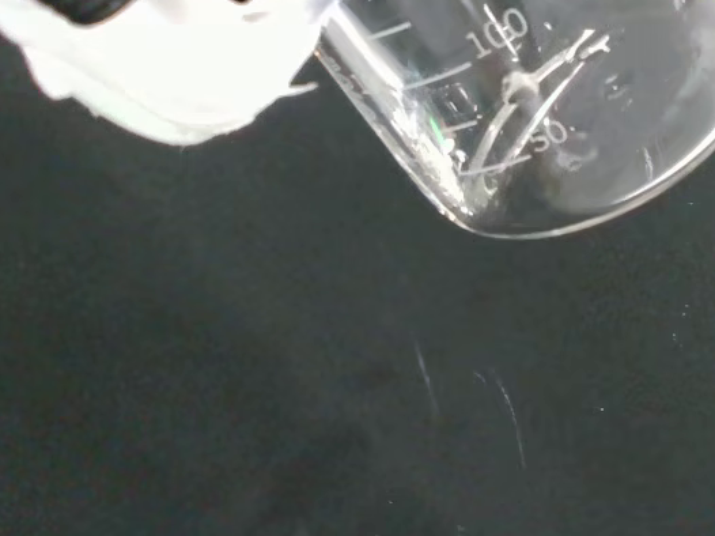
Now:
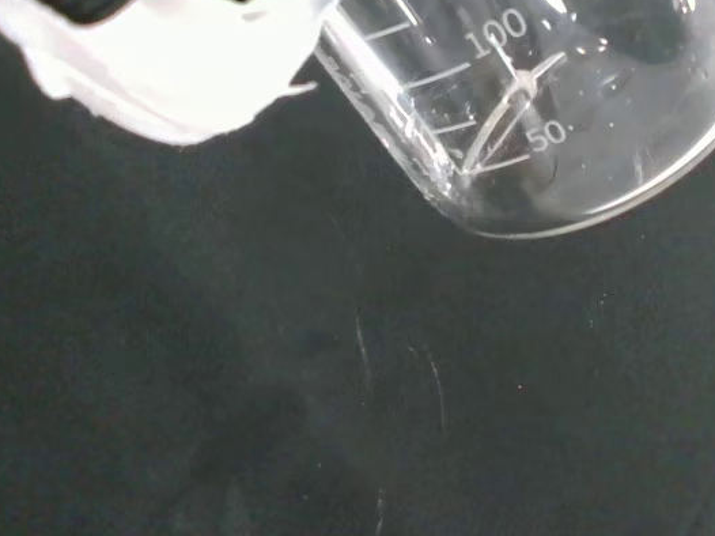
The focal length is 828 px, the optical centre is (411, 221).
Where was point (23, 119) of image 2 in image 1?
[62, 171]
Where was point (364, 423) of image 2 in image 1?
[436, 456]
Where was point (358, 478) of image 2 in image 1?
[434, 514]
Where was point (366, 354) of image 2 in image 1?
[430, 383]
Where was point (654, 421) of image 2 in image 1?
out of view
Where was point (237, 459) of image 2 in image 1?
[303, 500]
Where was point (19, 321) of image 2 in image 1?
[71, 371]
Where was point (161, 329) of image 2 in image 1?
[214, 370]
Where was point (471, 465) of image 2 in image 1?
[556, 496]
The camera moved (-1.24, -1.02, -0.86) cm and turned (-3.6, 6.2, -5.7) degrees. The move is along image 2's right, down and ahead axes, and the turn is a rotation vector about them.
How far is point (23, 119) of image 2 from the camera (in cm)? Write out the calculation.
In image 1: (62, 171)
Lens distortion: small
Without the rotation = (62, 171) rotated by (3.6, -6.2, 5.7) degrees = (-42, 73)
Shift in x = -42 − 23 = -65 px
Pixels from centre = -42 − 411 = -453 px
Depth = (focal length × move right − pixels from centre × move ahead) / shift = (828 × (-1.24) − (-453) × (-0.86)) / (-65) = (-1026.72 − 389.58) / (-65) = -1416.3 / (-65) = 21.8 cm
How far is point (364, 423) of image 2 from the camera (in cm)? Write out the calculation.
In image 1: (436, 456)
Lens distortion: small
Without the rotation = (436, 456) rotated by (3.6, -6.2, 5.7) degrees = (326, 398)
Shift in x = 326 − 364 = -38 px
Pixels from centre = 326 − 411 = -85 px
Depth = (focal length × move right − pixels from centre × move ahead) / shift = (828 × (-1.24) − (-85) × (-0.86)) / (-38) = (-1026.72 − 73.1) / (-38) = -1099.82 / (-38) = 28.9 cm
